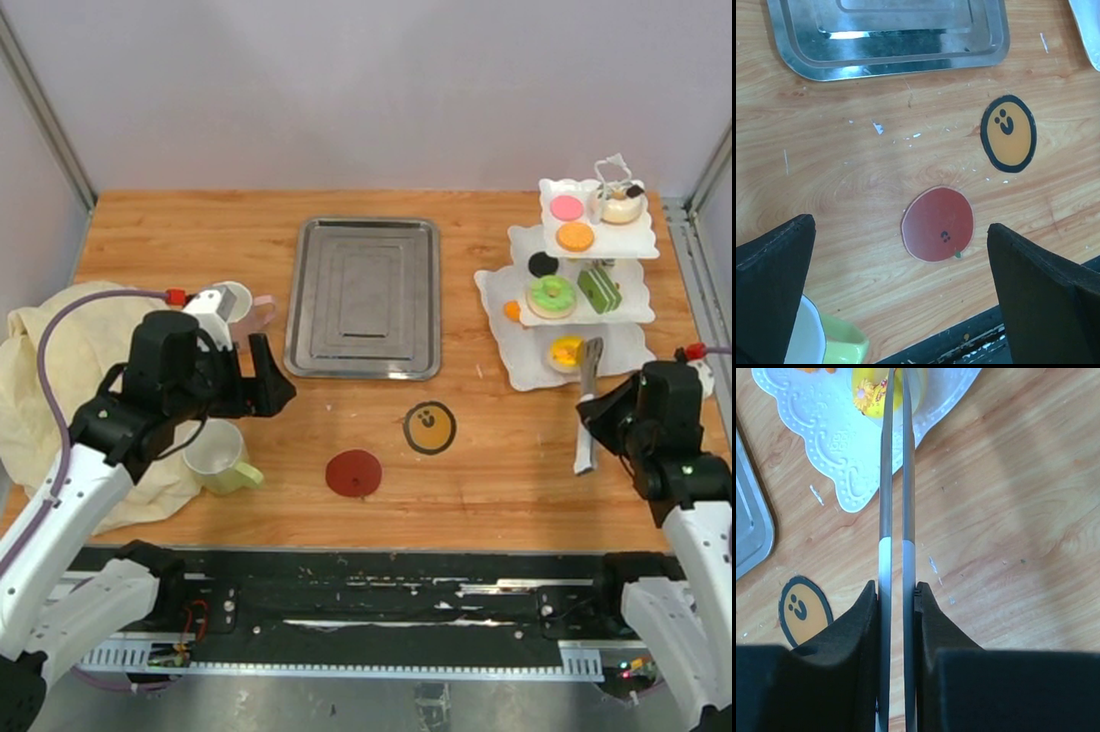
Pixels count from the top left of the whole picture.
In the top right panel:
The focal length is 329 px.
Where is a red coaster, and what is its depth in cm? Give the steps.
Position in the image: (938, 224)
Opposite edges: (937, 186), (937, 261)
Span in the image = 261 - 186 = 75 px
Actual span ≈ 7.9 cm
Distance = focal length · actual span / span in the image = 329 · 7.9 / 75 = 34.7 cm
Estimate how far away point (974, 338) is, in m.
0.387
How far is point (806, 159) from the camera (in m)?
0.297
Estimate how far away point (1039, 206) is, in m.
0.408
